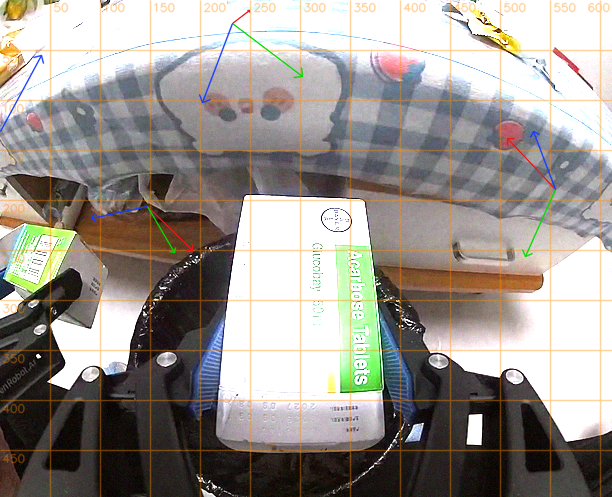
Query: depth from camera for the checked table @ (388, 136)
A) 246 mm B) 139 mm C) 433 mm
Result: B) 139 mm
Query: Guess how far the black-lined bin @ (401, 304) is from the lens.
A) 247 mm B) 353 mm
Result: A) 247 mm
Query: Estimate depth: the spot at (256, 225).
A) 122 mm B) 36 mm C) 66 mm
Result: A) 122 mm
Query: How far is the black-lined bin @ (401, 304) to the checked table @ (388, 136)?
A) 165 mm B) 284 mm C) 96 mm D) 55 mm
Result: A) 165 mm
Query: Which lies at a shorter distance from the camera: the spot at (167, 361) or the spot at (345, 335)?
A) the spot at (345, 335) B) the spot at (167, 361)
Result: B) the spot at (167, 361)
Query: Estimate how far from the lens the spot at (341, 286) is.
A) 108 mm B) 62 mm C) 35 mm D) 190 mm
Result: A) 108 mm
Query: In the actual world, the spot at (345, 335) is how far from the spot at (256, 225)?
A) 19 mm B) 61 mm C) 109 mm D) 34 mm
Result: B) 61 mm
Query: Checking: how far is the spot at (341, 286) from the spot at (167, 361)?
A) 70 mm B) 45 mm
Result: A) 70 mm
